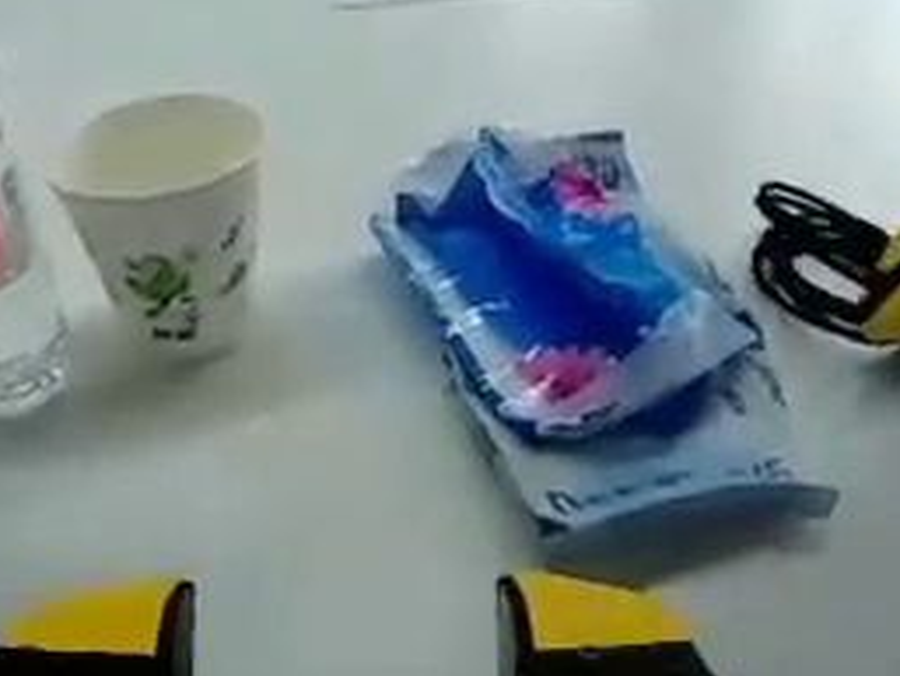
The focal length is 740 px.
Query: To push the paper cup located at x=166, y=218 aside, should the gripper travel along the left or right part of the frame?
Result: Left
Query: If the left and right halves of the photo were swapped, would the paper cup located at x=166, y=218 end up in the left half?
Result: No
